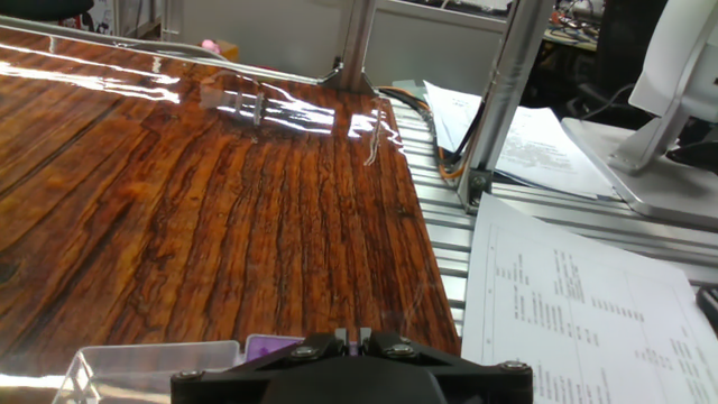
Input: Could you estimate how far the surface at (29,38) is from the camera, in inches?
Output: Roughly 27.2 inches.
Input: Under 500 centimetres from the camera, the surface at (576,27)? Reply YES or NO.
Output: YES
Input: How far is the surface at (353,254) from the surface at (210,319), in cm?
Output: About 13.6 centimetres apart.
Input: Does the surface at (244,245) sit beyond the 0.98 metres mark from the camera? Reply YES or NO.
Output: NO
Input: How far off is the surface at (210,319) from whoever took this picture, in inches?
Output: It's about 13.3 inches away.
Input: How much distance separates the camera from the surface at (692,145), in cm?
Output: It's about 76.8 centimetres away.
